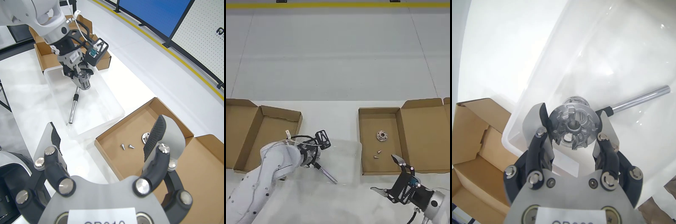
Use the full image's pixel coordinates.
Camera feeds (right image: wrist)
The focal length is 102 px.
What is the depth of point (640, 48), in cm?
16.3
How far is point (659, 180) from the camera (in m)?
0.235
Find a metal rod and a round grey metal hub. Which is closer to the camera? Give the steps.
Metal rod: at (642, 97), depth ≈ 18.0 cm
Round grey metal hub: at (574, 127), depth ≈ 11.9 cm
Compare the depths: 11.9 < 18.0
Answer: round grey metal hub
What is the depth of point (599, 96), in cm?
19.8
